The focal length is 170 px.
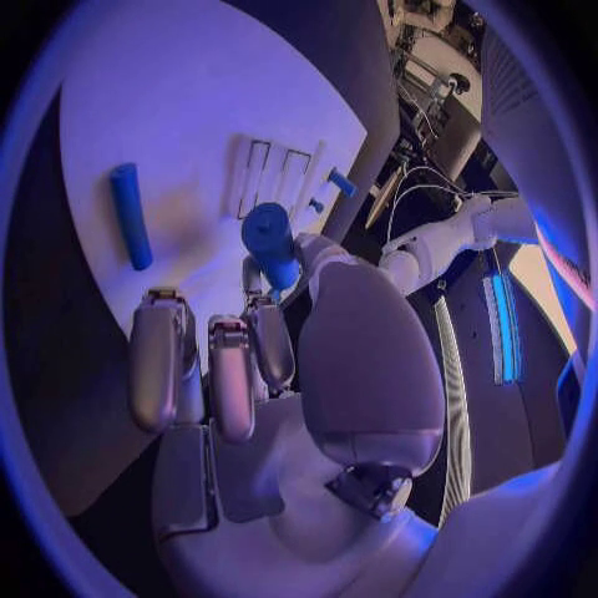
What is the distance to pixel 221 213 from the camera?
0.417 feet

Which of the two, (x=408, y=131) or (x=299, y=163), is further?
(x=408, y=131)

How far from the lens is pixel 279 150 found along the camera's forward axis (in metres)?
0.115

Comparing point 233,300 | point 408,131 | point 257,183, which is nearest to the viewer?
point 257,183

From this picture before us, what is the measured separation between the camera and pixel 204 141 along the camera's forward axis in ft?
0.260

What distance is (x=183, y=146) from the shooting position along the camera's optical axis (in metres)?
0.071

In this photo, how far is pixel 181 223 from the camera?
0.330 ft

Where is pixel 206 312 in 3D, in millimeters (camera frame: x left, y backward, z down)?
(110, -189, 14)

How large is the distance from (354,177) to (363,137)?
9.9 cm

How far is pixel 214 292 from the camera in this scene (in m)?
0.183

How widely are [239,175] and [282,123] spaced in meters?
0.053

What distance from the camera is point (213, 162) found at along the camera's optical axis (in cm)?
9.4

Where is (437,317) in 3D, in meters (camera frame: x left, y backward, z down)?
(-2.406, -2.228, 0.267)

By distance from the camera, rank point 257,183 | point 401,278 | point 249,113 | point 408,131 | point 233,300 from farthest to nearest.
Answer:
1. point 408,131
2. point 401,278
3. point 233,300
4. point 257,183
5. point 249,113

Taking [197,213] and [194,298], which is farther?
[194,298]

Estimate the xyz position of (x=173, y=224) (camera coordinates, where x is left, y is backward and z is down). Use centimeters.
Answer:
(8.6, -9.6, -4.1)

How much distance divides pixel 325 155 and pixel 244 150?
0.443 ft

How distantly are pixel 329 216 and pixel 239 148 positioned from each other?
30.7cm

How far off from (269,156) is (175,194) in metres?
0.074

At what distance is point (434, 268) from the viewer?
0.992 feet

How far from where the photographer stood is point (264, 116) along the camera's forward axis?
99mm

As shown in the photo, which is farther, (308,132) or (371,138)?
(371,138)
